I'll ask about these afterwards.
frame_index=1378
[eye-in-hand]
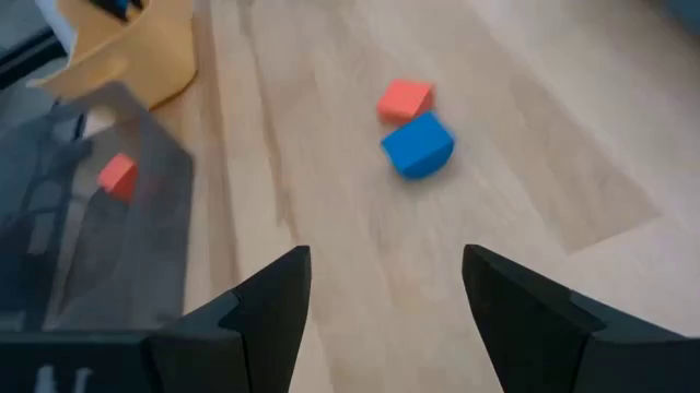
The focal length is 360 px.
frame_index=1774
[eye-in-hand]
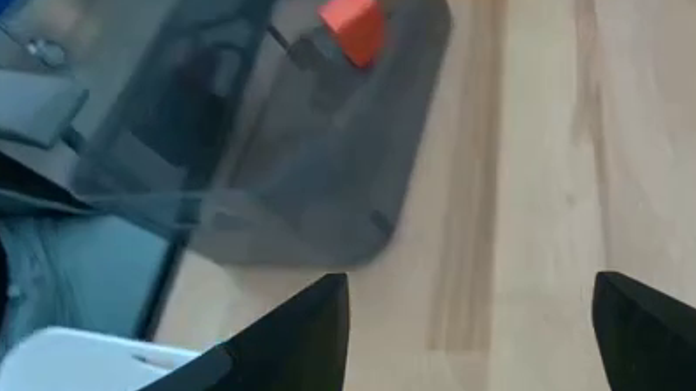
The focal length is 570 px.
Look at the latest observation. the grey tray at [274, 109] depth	0.367 meters
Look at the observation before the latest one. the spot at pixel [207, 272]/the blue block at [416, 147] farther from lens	The spot at pixel [207, 272]
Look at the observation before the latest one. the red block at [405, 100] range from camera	0.244 meters
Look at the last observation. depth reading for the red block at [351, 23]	0.318 meters
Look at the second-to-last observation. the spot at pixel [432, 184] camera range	0.224 meters
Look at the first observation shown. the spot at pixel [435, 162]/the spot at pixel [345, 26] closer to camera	The spot at pixel [435, 162]
